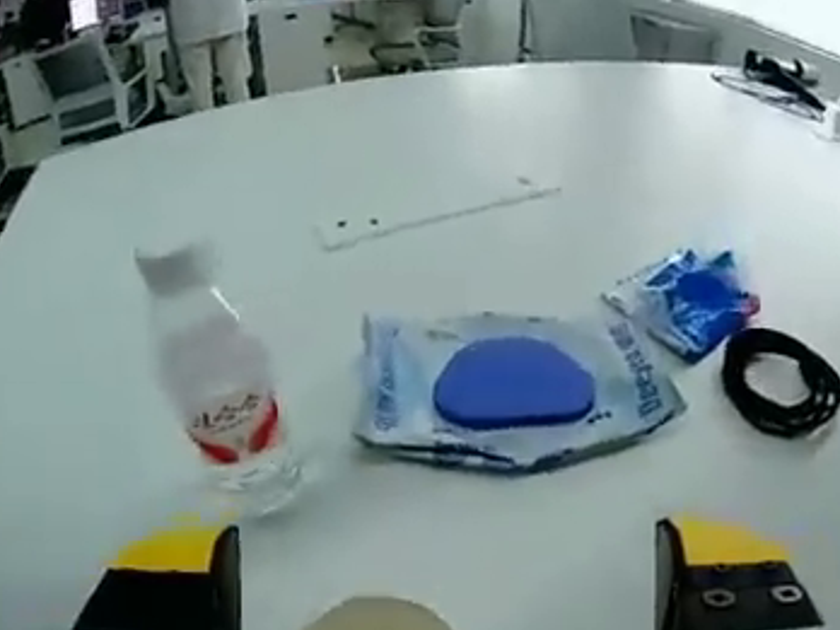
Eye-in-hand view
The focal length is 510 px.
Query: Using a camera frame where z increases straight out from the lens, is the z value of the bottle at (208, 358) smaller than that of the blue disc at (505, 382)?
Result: yes
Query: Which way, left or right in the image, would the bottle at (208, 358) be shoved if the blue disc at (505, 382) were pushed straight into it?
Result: left
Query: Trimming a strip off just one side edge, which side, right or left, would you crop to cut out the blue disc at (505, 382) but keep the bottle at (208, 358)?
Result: right
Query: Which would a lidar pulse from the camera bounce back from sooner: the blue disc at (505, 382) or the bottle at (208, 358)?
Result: the bottle
